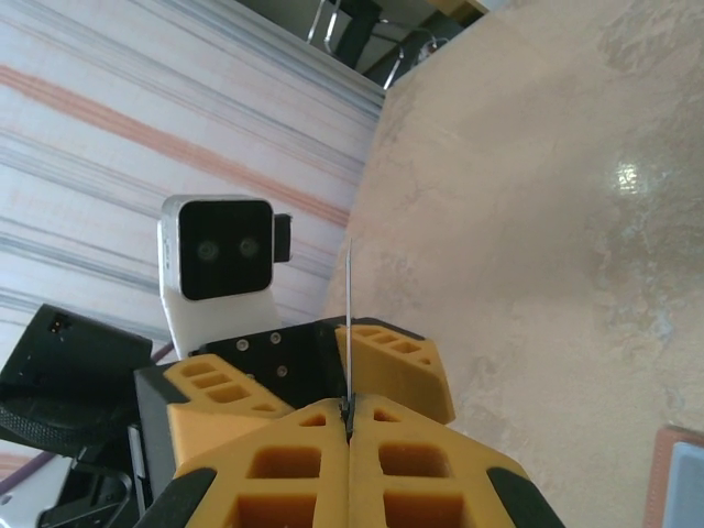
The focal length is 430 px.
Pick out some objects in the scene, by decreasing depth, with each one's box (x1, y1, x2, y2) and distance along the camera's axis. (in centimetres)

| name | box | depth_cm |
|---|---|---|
| metal chair | [307, 0, 439, 89] | 257.6 |
| striped curtain | [0, 0, 383, 362] | 66.3 |

